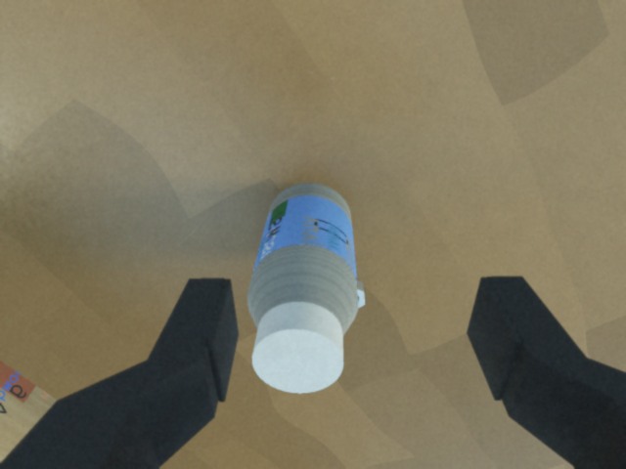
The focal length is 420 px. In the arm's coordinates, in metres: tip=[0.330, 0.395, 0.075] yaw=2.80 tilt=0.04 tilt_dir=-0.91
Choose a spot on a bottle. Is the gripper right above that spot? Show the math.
Bottle: at (303, 289)
Spot straight below the gripper: (343, 162)
Offset right in the image ≈ -0.015 m
Offset up in the image ≈ -0.016 m
Image right, in the arm's axes = (cos(yaw), sin(yaw)) = (cos(2.80), sin(2.80)) = (-0.942, 0.335)
Image up, in the arm's axes = (-sin(yaw), cos(yaw)) = (-0.335, -0.942)
Move = offset right · image right + offset up · image up = -0.015 · (-0.942, 0.335) + (-0.016) · (-0.335, -0.942) = (0.019, 0.010) m
Target = tip + move = (0.330, 0.395) + (0.019, 0.010) = (0.349, 0.405) m
Length of the move = √(0.019² + 0.010²) = 0.021 m
Lined up (within 0.02 m)? 0.021 ≥ 0.02, so no
